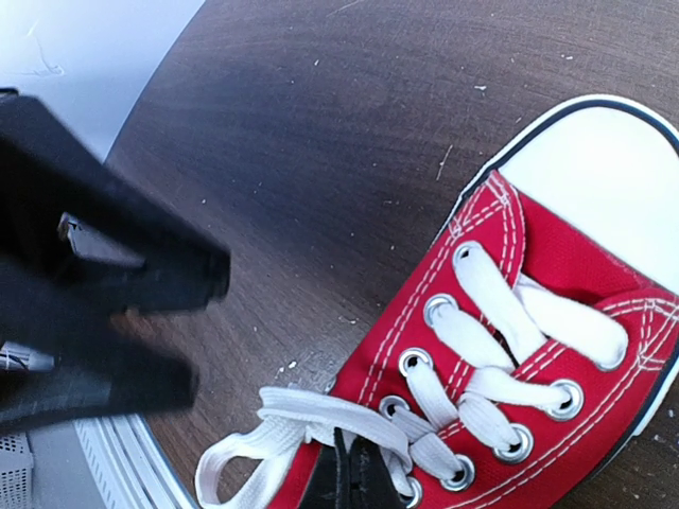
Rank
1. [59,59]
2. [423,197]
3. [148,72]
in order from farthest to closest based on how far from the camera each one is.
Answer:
1. [148,72]
2. [59,59]
3. [423,197]

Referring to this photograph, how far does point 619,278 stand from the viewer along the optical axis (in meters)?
0.071

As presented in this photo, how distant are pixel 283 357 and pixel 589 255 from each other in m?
0.140

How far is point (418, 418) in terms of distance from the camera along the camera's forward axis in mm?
90

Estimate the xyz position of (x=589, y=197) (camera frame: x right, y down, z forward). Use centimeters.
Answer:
(6.3, -1.4, 7.7)

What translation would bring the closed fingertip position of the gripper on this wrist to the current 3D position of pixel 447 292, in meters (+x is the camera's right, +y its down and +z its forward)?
(0.026, -0.044, 0.001)

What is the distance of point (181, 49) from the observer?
0.398m

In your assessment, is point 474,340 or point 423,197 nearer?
point 474,340

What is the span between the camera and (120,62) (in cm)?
41.9

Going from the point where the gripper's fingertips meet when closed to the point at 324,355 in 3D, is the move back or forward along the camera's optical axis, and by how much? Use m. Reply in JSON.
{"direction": "forward", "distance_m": 0.066}

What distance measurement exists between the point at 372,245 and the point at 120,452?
10.78 inches

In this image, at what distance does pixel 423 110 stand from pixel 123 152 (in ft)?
1.330

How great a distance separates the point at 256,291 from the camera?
0.192 meters

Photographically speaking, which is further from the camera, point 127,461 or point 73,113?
point 73,113

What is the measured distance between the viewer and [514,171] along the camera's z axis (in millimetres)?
93

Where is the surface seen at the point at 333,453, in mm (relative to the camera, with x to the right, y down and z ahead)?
(-3, 48, 77)

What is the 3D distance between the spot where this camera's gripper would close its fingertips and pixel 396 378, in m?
0.024

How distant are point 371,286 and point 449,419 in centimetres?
7.7

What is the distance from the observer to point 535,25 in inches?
5.62

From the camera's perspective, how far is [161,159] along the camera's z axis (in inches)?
12.28

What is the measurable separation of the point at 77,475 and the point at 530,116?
0.509 meters

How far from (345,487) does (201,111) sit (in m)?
0.319

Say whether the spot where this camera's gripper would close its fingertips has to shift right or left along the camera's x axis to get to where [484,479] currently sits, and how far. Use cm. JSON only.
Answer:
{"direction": "right", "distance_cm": 3.2}

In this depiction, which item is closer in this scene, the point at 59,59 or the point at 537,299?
the point at 537,299

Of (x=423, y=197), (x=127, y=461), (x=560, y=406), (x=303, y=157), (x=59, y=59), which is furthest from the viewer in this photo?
(x=59, y=59)

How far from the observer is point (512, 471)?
6.8cm

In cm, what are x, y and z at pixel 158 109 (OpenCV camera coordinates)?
(-22.2, -17.0, 36.6)
